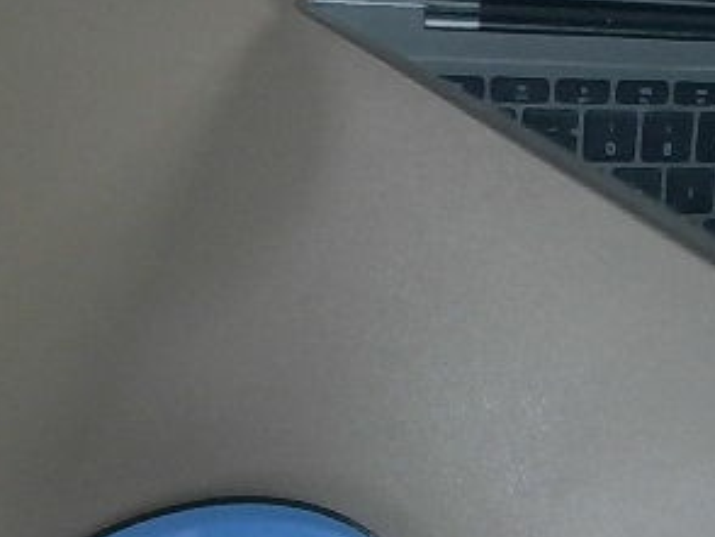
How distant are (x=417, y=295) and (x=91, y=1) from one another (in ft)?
0.375

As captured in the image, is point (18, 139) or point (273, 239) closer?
point (18, 139)

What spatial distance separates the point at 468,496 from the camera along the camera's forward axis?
343mm

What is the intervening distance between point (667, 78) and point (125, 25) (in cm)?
12.3

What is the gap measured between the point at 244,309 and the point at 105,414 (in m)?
0.041

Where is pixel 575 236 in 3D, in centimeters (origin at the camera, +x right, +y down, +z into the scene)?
(6.3, -0.9, 32.3)

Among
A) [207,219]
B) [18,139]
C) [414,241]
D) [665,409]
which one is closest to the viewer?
[18,139]

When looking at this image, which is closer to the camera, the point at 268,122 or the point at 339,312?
the point at 268,122

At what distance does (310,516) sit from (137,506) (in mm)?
45

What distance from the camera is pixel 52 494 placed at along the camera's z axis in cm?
30.0

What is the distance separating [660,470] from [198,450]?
15.0cm

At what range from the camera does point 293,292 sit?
0.301m

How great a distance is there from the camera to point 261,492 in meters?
0.320

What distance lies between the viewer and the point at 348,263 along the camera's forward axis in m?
0.303

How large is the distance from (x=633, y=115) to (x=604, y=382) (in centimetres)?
17.9

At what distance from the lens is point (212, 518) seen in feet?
1.017

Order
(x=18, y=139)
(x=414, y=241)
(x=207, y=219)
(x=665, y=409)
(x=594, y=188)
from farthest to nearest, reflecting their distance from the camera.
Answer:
1. (x=665, y=409)
2. (x=414, y=241)
3. (x=207, y=219)
4. (x=18, y=139)
5. (x=594, y=188)

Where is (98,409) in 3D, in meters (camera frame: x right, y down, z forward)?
(-0.063, 0.034, 0.296)

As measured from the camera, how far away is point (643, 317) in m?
0.341

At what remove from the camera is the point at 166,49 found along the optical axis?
0.268m

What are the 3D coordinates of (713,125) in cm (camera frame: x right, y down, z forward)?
(5.7, -2.3, 17.6)

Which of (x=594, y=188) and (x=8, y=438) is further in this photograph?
(x=8, y=438)

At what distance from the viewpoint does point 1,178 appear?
268 millimetres
